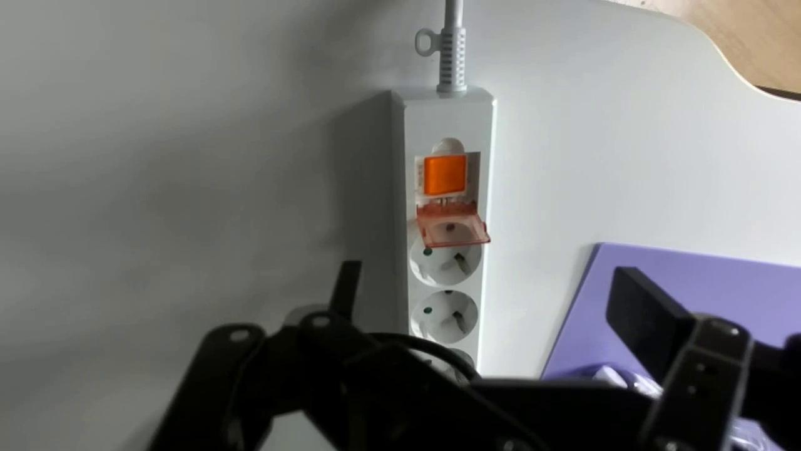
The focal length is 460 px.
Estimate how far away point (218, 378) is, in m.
0.093
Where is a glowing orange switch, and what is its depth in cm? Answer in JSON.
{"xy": [443, 168], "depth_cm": 23.7}
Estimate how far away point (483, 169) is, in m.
0.239
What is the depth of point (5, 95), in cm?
23.3
